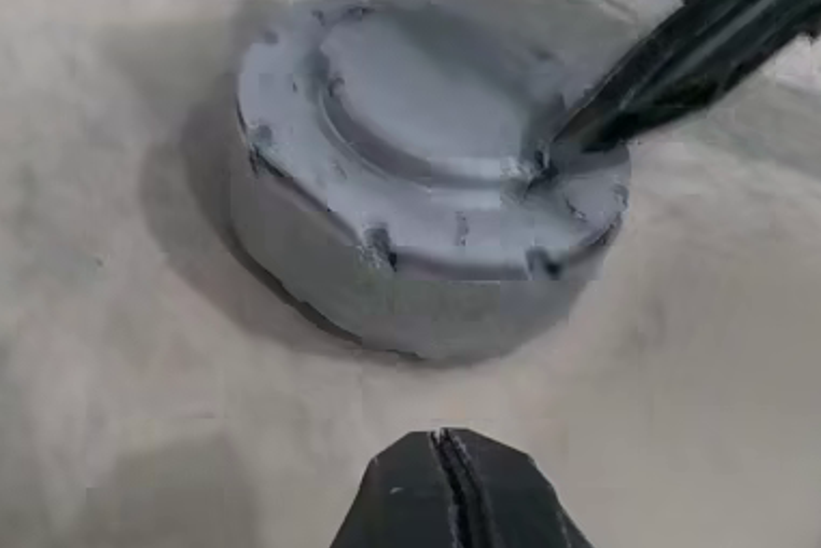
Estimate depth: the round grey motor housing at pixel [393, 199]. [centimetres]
17.5 centimetres
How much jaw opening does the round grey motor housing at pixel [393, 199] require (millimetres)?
84 millimetres
